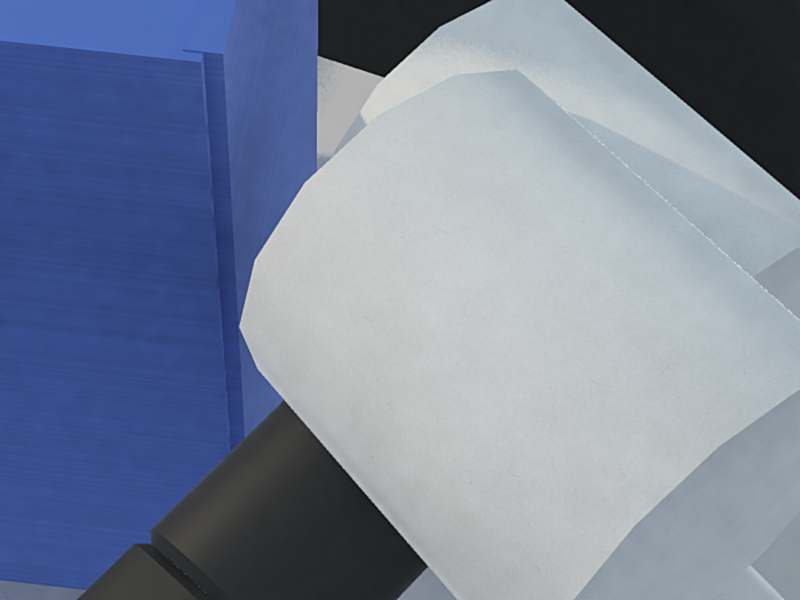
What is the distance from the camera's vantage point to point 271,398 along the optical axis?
0.678 metres

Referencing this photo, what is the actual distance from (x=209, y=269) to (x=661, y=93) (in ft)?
0.507

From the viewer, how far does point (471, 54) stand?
44.0 centimetres

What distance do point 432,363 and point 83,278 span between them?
0.649 feet

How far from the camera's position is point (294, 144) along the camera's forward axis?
0.656 metres

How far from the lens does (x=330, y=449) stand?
40.5cm

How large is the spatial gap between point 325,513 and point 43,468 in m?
0.244

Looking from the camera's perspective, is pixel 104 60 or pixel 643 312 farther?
pixel 104 60

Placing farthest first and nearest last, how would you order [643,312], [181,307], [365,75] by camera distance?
1. [365,75]
2. [181,307]
3. [643,312]

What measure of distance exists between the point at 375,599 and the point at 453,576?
54 millimetres

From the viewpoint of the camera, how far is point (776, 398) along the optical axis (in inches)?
13.23

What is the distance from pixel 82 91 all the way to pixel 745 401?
0.700 feet

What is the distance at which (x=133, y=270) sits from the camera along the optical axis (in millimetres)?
514

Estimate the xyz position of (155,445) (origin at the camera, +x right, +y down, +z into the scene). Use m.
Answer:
(-0.091, 0.054, 0.598)

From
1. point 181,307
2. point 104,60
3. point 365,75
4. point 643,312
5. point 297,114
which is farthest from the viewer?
point 365,75

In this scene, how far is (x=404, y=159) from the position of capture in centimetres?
37.3

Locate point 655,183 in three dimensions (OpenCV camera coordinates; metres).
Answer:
(0.066, -0.030, 0.415)

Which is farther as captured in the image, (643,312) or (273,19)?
(273,19)

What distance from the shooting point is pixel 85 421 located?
1.936 feet

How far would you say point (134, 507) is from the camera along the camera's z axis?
63.7 centimetres

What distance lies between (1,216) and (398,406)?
0.626 ft

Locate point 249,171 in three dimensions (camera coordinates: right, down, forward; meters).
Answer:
(-0.049, -0.042, 0.522)
